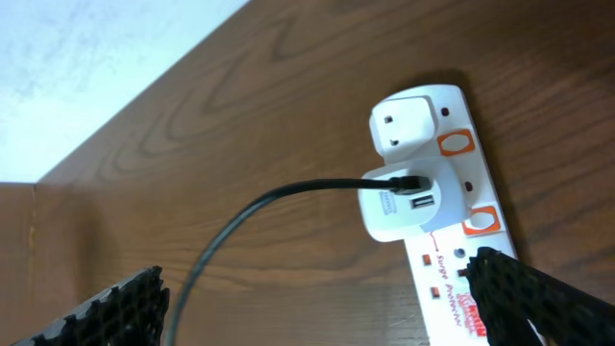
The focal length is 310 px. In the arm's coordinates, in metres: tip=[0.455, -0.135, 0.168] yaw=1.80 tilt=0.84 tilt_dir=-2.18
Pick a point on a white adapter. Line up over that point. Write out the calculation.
White adapter: pixel (445, 219)
Going straight down, the gripper lands at: (435, 250)
Offset right in the picture: about 0.014 m
Offset up in the picture: about 0.020 m
Picture right, in the arm's axes = (cos(yaw), sin(yaw)) = (cos(1.80), sin(1.80)) = (-0.227, 0.974)
Picture up, in the arm's axes = (-sin(yaw), cos(yaw)) = (-0.974, -0.227)
Move = offset right * picture right + offset up * picture up = 0.014 * (-0.227, 0.974) + 0.020 * (-0.974, -0.227) = (-0.023, 0.009) m
New position = tip + move = (0.455, -0.135) + (-0.023, 0.009) = (0.432, -0.126) m
Distance to move = sqrt((-0.023)^2 + 0.009^2) = 0.025 m
Already lined up (within 0.02 m)? 0.025 >= 0.02, so no
